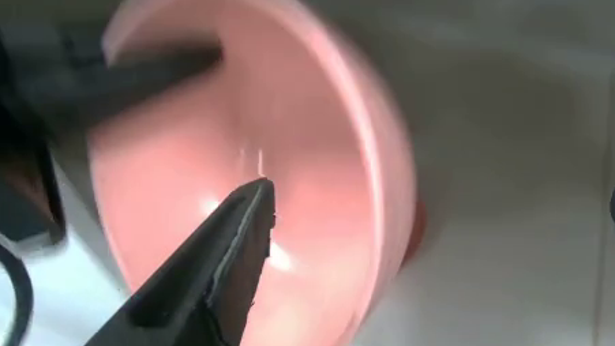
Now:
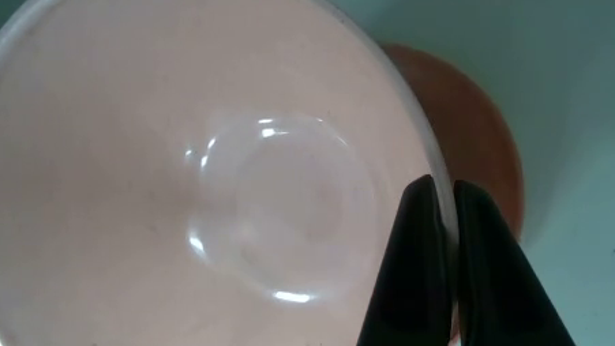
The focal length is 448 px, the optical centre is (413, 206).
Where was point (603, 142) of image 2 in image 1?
[468, 217]
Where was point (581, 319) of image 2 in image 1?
[447, 285]
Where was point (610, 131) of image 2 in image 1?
[471, 213]
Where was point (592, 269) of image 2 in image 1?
[455, 266]
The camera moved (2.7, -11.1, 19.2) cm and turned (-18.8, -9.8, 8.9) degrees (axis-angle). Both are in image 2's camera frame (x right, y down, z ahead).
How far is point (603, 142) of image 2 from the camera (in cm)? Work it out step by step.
Match in image 1: (468, 217)
Lens distortion: small
Without the rotation = (468, 217) rotated by (18.8, 9.8, -8.9) degrees = (543, 47)
Shift in y = 47 − 142 = -95 px
Pixels from centre = 47 − 206 = -159 px
Depth = (focal length × move down − pixels from centre × move ahead) / shift = (448 × (-11.1) − (-159) × 19.2) / (-95) = (-4972.8 − (-3052.8)) / (-95) = -1920 / (-95) = 20.2 cm
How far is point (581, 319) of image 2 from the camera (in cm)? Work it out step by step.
Match in image 1: (447, 285)
Lens distortion: small
Without the rotation = (447, 285) rotated by (18.8, 9.8, -8.9) degrees = (527, 124)
Shift in y = 124 − 319 = -195 px
Pixels from centre = 124 − 206 = -82 px
Depth = (focal length × move down − pixels from centre × move ahead) / shift = (448 × (-11.1) − (-82) × 19.2) / (-195) = (-4972.8 − (-1574.4)) / (-195) = -3398.4 / (-195) = 17.4 cm
